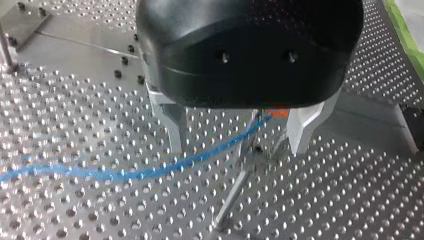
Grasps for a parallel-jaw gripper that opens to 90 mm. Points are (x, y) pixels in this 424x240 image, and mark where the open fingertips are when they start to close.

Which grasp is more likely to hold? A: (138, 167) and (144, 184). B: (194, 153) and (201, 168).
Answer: B

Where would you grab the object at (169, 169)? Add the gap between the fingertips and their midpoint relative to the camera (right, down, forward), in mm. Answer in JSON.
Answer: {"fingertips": [[175, 152], [188, 180]], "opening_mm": 38, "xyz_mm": [-38, 41, 341]}

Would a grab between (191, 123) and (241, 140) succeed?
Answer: No

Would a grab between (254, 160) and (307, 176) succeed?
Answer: No

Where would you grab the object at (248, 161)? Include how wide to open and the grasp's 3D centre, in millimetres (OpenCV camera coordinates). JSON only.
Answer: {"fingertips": [[220, 149], [268, 191]], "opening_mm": 51, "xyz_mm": [23, 32, 241]}

